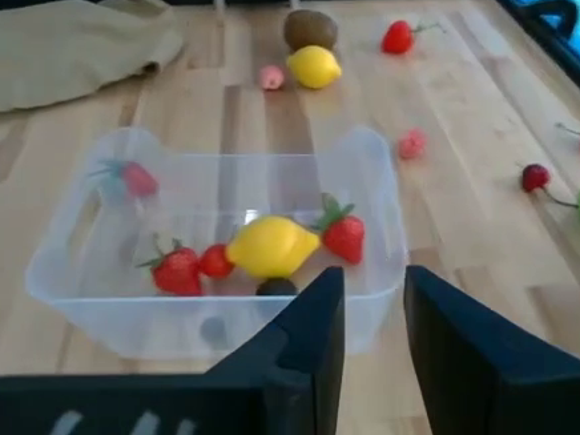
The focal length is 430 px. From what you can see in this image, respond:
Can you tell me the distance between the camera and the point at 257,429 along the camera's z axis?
0.124ft

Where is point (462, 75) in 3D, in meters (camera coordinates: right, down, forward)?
(0.208, -0.172, 0.501)

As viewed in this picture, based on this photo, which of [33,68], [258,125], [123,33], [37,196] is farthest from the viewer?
[123,33]

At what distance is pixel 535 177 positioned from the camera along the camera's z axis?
35.7cm

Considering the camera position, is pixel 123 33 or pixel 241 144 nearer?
pixel 241 144

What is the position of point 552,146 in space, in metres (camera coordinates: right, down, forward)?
(0.265, -0.071, 0.408)

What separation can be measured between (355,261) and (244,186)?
0.124 metres

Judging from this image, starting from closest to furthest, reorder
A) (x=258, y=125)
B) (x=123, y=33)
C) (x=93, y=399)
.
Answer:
(x=93, y=399)
(x=258, y=125)
(x=123, y=33)

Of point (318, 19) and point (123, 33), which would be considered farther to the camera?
point (123, 33)

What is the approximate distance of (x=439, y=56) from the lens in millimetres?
531

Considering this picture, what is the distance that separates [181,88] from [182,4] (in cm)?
22.0

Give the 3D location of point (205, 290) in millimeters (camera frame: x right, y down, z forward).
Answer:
(-58, 51, 315)

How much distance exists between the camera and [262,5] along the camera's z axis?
0.631 metres

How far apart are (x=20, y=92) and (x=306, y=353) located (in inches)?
20.08

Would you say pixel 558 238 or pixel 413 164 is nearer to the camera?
pixel 558 238

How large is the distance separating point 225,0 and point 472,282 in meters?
0.526

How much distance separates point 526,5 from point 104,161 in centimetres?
59.9

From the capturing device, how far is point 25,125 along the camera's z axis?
0.450 metres

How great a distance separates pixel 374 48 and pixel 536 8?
0.254 metres

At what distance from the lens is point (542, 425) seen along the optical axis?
45 millimetres

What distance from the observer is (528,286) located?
30.4cm

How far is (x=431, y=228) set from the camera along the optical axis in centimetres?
34.5

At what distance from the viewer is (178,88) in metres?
0.489
